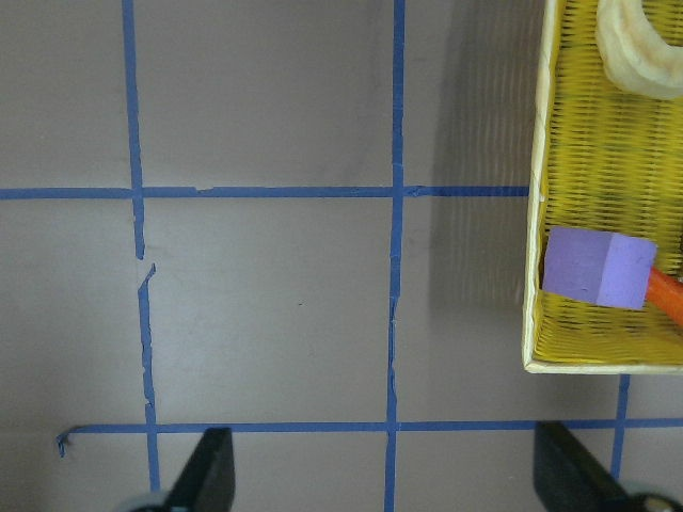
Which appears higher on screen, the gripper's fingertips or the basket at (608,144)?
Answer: The basket at (608,144) is higher in the camera image.
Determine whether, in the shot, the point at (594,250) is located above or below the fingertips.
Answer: The point at (594,250) appears above the fingertips in the shot.
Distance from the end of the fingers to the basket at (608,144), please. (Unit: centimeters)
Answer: 40.7cm away.
